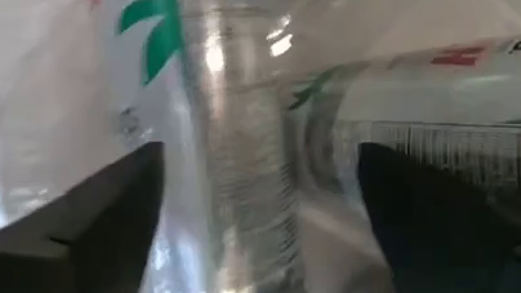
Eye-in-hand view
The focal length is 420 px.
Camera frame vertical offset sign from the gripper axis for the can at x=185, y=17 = up
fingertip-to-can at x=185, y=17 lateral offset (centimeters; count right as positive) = -2.2
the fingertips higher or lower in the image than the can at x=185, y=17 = lower
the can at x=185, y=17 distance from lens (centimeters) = 10.6
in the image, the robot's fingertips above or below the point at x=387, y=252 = above
